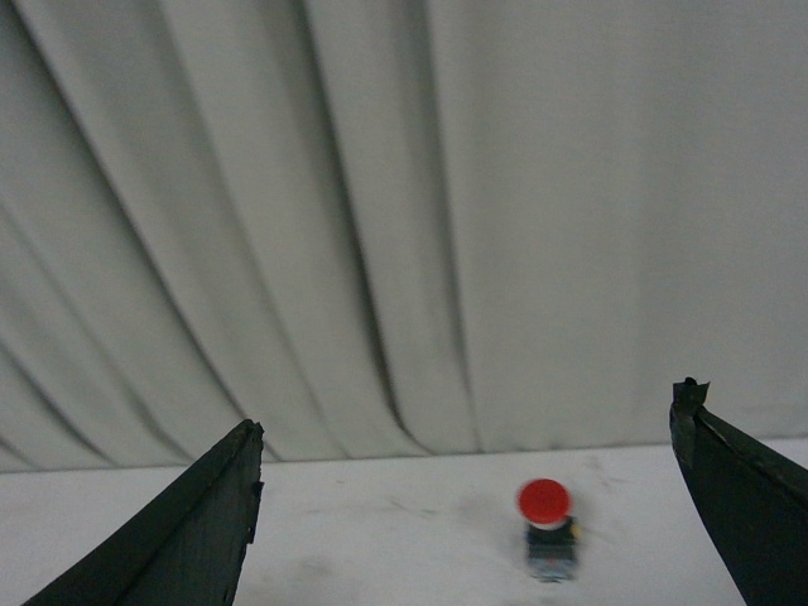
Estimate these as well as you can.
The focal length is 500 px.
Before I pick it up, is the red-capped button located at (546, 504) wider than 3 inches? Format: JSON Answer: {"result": false}
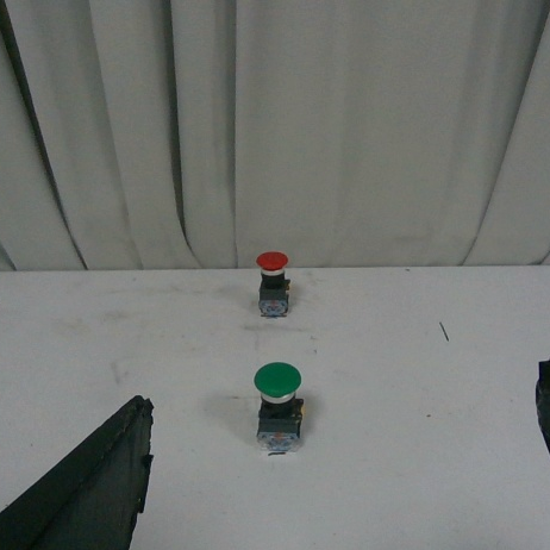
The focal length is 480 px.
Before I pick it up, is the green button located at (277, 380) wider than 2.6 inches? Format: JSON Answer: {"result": false}
